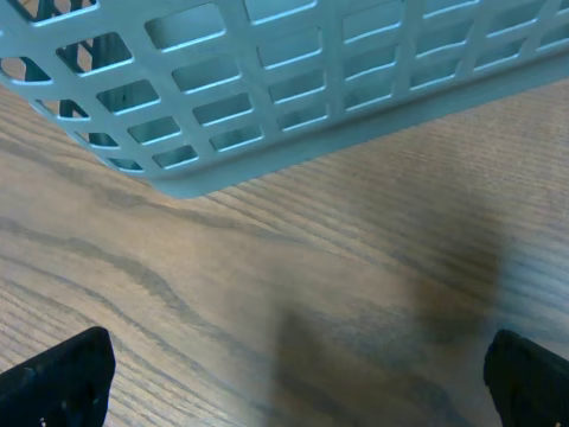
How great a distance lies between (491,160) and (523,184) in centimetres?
2.2

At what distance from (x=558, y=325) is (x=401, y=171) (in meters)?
0.112

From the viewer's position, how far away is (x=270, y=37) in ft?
0.480

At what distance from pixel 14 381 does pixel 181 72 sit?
134mm

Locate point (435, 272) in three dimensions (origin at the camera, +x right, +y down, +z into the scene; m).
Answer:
(0.078, 0.030, 0.195)

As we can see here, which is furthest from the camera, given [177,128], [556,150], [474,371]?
[556,150]

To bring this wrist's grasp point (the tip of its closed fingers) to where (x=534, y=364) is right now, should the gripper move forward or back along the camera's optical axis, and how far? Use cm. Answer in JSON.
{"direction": "back", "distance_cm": 2.1}

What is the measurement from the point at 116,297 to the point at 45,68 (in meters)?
0.133

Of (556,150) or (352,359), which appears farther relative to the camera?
(556,150)

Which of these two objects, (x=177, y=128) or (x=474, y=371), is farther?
(x=177, y=128)

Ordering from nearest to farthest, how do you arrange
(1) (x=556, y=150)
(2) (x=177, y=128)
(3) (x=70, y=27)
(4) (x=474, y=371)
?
(3) (x=70, y=27) → (4) (x=474, y=371) → (2) (x=177, y=128) → (1) (x=556, y=150)

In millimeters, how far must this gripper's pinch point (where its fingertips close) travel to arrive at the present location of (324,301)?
107

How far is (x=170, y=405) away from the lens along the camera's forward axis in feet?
0.621

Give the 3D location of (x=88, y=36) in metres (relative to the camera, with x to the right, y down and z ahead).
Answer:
(-0.065, -0.059, 0.130)

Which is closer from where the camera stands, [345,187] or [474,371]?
[474,371]

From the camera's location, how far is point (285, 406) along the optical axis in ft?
0.586

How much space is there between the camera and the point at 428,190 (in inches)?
8.65

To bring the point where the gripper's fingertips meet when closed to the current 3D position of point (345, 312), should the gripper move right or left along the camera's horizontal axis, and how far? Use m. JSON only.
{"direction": "right", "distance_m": 0.029}

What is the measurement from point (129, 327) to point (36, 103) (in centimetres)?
12.2

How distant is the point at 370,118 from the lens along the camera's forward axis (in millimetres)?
218

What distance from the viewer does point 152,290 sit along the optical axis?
0.222 meters

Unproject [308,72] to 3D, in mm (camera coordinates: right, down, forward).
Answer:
(11, -61, 168)

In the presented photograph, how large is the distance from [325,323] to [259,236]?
0.064 m

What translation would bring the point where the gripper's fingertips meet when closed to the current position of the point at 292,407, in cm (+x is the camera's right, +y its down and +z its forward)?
(0.2, 5.6, 8.3)

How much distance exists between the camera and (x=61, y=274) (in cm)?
24.0

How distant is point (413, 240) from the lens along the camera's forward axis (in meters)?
0.207

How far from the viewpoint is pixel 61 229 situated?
25.8 centimetres
